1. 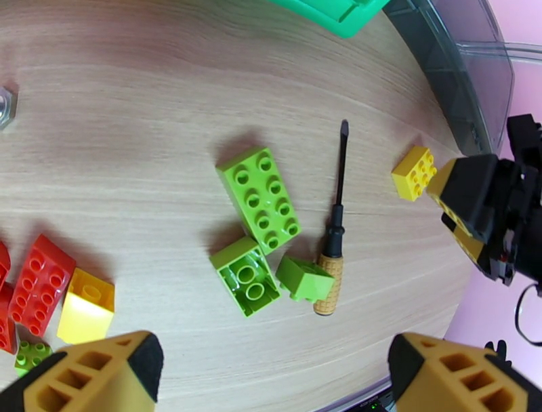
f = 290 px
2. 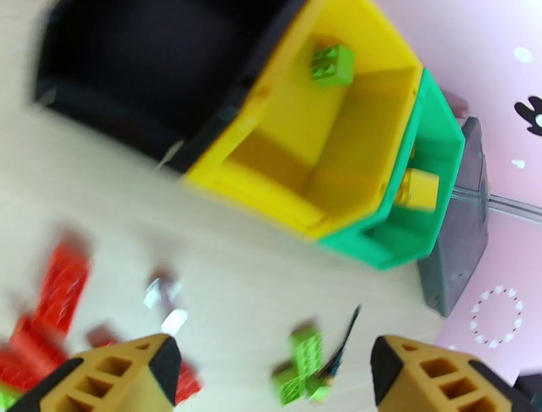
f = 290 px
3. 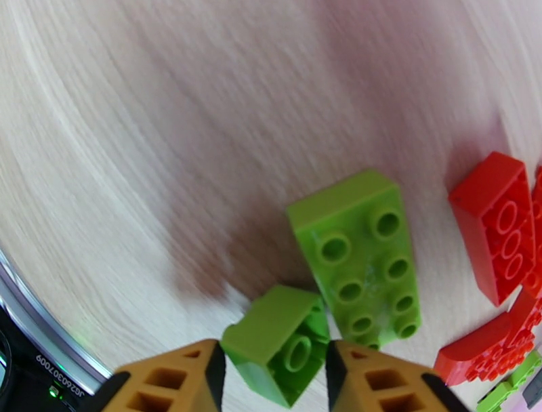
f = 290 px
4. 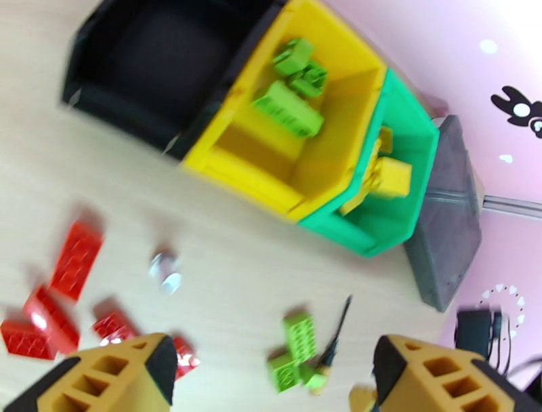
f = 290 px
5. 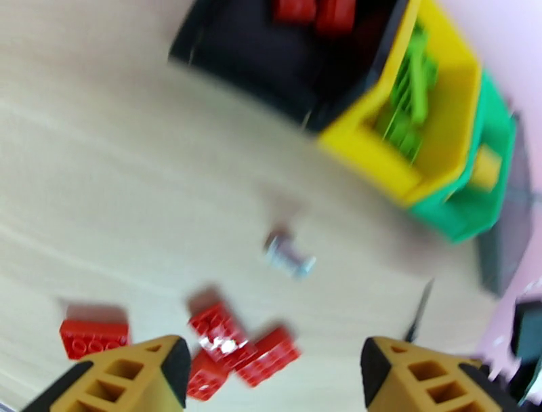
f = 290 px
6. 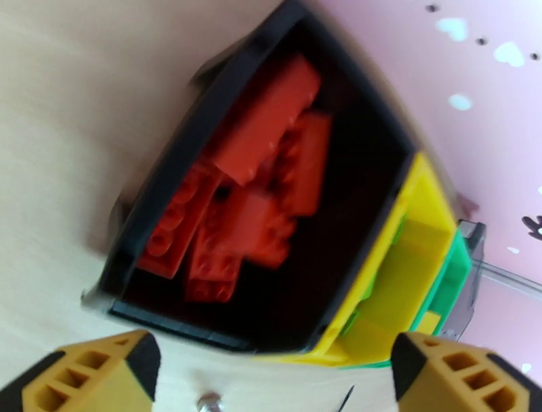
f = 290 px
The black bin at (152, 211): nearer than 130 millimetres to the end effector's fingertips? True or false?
True.
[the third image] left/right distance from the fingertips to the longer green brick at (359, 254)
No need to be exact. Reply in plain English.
Maybe 22 millimetres to the right.
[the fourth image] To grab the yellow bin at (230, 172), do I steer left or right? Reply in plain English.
I'm going with left.
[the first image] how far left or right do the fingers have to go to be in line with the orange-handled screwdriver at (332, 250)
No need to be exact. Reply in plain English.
Roughly 45 millimetres to the right for the orange-handled screwdriver at (332, 250).
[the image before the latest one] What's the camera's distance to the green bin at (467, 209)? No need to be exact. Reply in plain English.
Roughly 292 millimetres from the viewpoint.
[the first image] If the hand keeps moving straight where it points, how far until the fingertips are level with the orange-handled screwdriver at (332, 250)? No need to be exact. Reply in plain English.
126 millimetres more.
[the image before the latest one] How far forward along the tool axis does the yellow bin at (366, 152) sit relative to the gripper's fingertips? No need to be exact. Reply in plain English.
145 millimetres from the fingertips.
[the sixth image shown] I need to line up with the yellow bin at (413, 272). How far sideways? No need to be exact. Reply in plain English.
I'd say 128 millimetres to the right.
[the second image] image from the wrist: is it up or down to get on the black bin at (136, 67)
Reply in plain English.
Should be up.
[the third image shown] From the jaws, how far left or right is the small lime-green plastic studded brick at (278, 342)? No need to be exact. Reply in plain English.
About 1 millimetre to the left, I think.
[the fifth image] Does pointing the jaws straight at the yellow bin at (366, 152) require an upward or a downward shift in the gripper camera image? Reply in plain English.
Up in the wrist-cam view.
